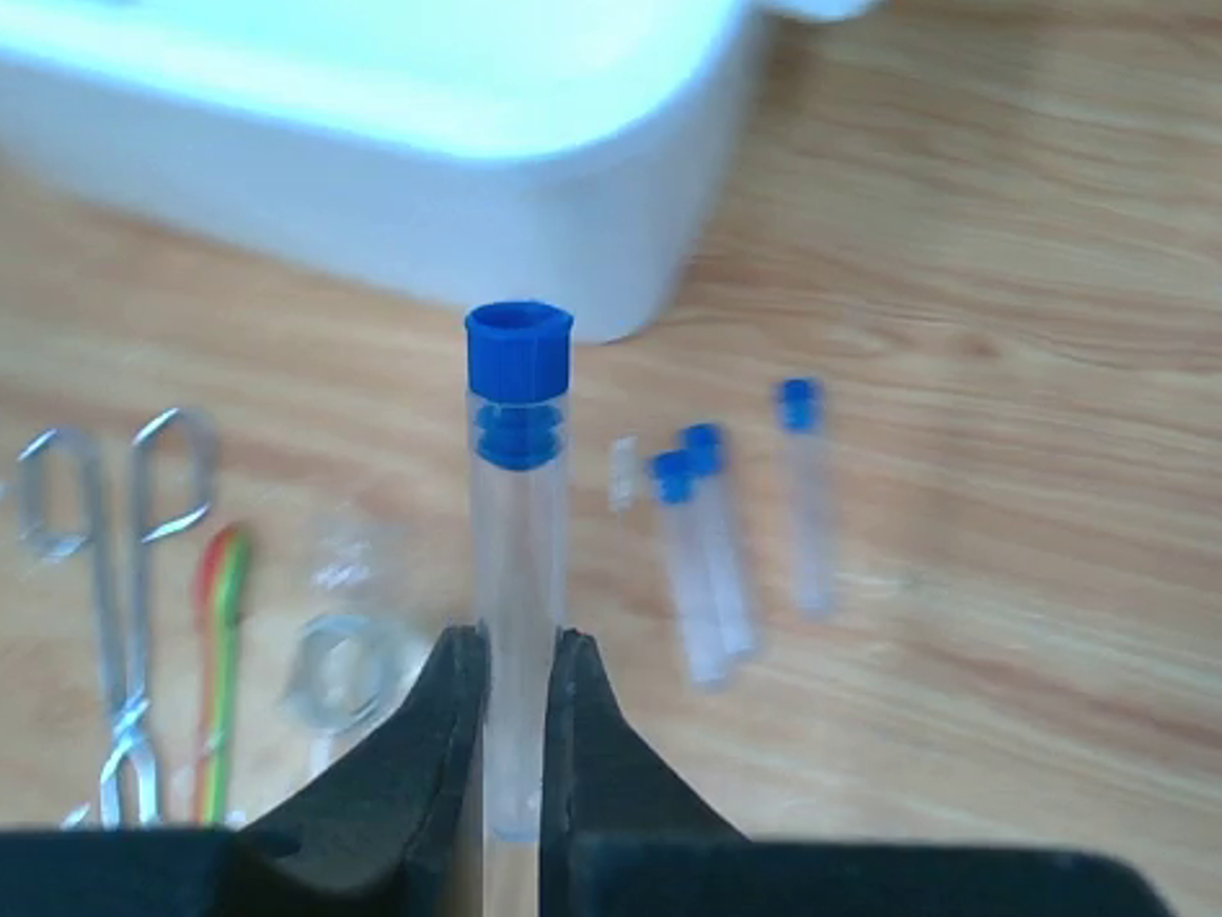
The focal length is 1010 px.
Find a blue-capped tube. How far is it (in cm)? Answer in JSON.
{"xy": [670, 468], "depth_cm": 35.3}
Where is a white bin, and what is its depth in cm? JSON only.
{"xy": [458, 107], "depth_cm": 20.0}
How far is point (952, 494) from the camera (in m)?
0.348
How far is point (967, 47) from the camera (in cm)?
37.6
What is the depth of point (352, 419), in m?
0.383
